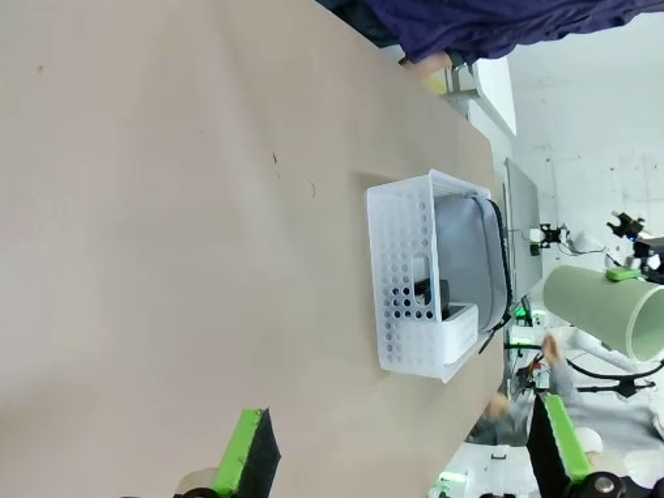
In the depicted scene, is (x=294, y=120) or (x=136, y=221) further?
(x=294, y=120)

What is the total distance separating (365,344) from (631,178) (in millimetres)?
3382

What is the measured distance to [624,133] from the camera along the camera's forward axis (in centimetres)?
298.9

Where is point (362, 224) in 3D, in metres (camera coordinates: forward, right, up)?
(0.482, 0.031, 0.026)

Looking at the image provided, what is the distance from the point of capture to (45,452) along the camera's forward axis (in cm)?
18.2

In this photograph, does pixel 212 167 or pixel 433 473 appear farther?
pixel 433 473

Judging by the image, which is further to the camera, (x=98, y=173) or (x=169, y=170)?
(x=169, y=170)

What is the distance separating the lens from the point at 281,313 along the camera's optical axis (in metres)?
0.356

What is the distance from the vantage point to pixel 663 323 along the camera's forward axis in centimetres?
40.4

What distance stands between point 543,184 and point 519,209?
4.582ft

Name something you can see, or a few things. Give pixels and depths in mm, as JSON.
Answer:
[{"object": "basket", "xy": [407, 284], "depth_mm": 471}, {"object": "cup", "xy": [609, 314], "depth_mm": 405}]

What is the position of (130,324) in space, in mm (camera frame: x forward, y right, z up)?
(239, -110, -39)

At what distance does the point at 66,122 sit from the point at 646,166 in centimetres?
368.4

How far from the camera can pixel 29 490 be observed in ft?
0.555

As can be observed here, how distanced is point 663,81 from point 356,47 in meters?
3.495

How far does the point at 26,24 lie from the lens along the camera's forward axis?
185 mm

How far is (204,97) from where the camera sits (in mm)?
299

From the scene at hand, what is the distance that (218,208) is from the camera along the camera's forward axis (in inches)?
12.10
